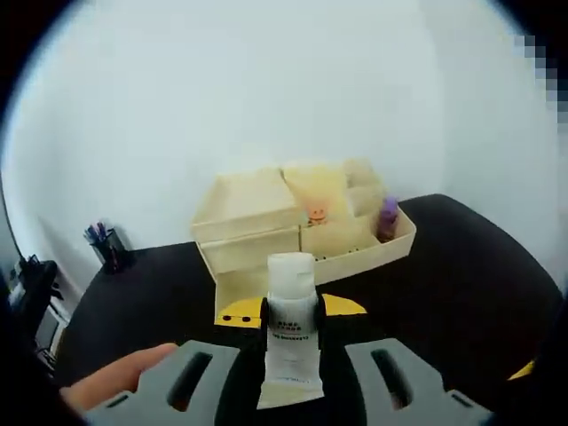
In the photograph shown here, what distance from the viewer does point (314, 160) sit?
406 mm

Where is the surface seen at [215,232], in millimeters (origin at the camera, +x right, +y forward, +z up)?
(-85, 211, -23)

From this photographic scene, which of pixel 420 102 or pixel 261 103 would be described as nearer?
pixel 261 103

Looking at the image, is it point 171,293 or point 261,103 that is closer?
point 171,293

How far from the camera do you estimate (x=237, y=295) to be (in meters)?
0.264

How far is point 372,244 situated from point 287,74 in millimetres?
377

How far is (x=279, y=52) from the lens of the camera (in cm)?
28.5

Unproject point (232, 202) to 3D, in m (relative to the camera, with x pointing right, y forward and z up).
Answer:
(-0.079, 0.262, 0.014)

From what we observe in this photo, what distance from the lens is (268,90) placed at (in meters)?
0.323

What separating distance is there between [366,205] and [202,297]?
359 millimetres

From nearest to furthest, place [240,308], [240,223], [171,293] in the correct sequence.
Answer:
[240,308] < [240,223] < [171,293]

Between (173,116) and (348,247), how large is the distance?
1.455ft

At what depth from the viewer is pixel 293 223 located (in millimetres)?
224

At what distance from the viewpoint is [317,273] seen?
27.2 cm

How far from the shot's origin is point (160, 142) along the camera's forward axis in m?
0.321

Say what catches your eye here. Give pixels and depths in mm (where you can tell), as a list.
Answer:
- pen cup (108,250)
- pale wooden organizer (266,205): 233 mm
- white cosmetic tube (289,342): 93 mm
- purple bottle (387,216): 293 mm

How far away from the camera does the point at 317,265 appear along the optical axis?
0.263 metres

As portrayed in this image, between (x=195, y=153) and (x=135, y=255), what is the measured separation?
348mm
